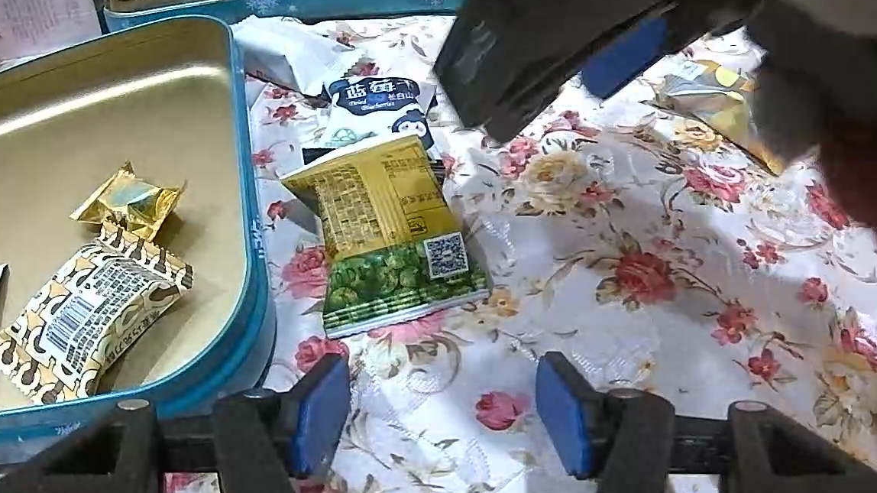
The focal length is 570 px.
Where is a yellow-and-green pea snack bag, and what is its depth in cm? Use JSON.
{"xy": [393, 239], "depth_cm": 17.6}
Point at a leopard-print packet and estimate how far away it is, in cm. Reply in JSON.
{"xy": [95, 308], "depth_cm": 15.2}
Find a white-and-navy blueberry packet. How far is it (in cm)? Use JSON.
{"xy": [374, 105], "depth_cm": 21.5}
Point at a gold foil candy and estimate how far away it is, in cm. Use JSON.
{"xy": [131, 200], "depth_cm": 18.5}
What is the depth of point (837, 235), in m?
0.20
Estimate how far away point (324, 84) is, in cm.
24.9
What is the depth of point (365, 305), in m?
0.17
